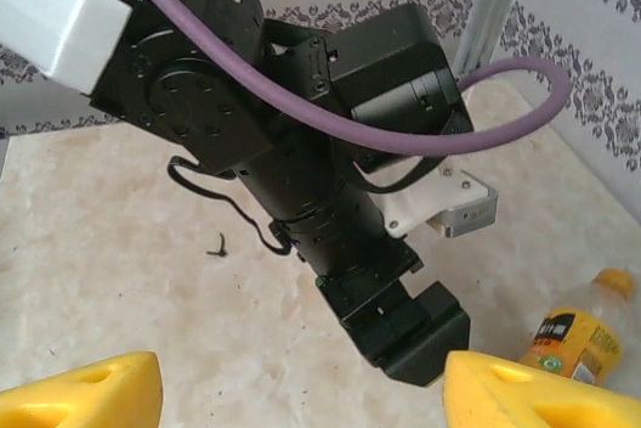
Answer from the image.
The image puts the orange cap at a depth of 432 mm.
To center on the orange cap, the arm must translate right.
